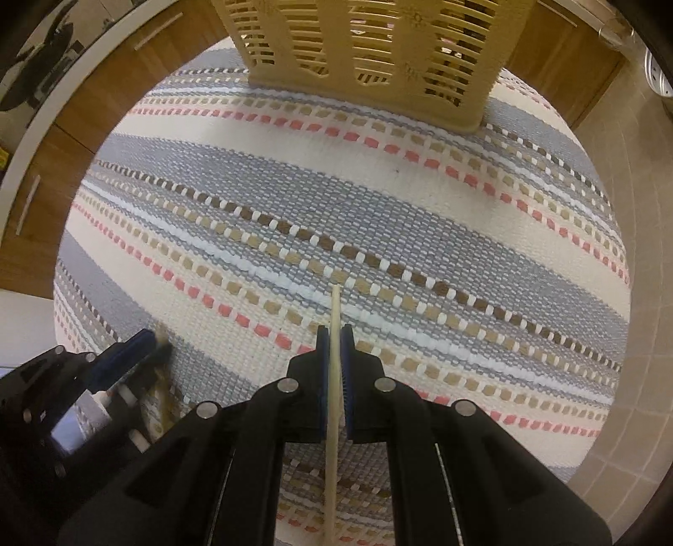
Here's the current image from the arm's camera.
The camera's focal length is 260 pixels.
Prompt: Pixel [417, 153] — depth? (in metres)
Response: 0.130

Prompt: From this vantage point, how far off is pixel [284, 53]? (in metres)
Response: 0.125

Prompt: How do pixel [340, 342] and pixel [328, 173] compare, which is closer to the camera?
Response: pixel [340, 342]

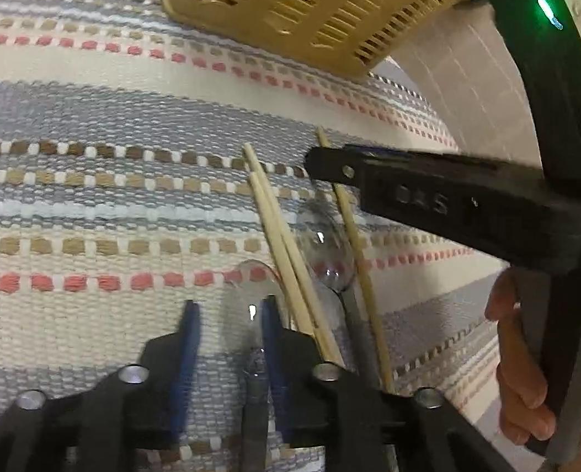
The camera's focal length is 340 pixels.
Prompt: Pixel [416, 277] — depth? (in metres)
Response: 0.230

Prompt: From this vantage point, how far off is pixel [240, 114]? (in metres)
Response: 0.179

Prompt: How do pixel [464, 200] and pixel [262, 205] compare, which is closer to the camera?
Response: pixel [464, 200]

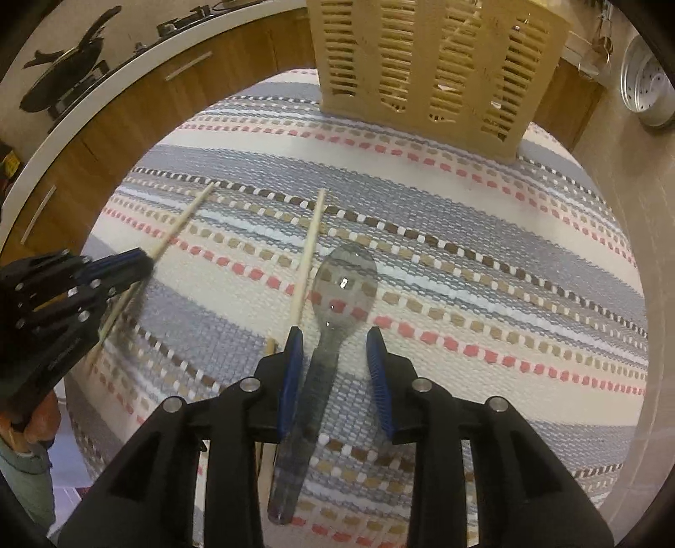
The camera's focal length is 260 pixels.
Prompt: Pixel [364, 493] — depth? (in metres)
Response: 0.097

Prompt: From this vantage point, how far off is pixel [244, 290]? (in metres)
Response: 0.145

Prompt: How do pixel [409, 255] and pixel [292, 177] compare, which is closer to the camera?
Response: pixel [409, 255]

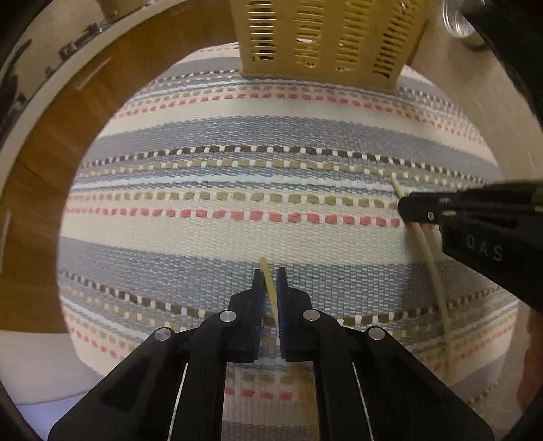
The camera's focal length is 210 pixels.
Prompt: Pixel [215, 57] — depth? (in metres)
Response: 0.189

Prompt: From this vantage point, how far off is pixel [366, 299]? (in metres)
Response: 0.110

Prompt: How do pixel [419, 249] and pixel [377, 130] compare, which is closer to the camera?
Response: pixel [419, 249]

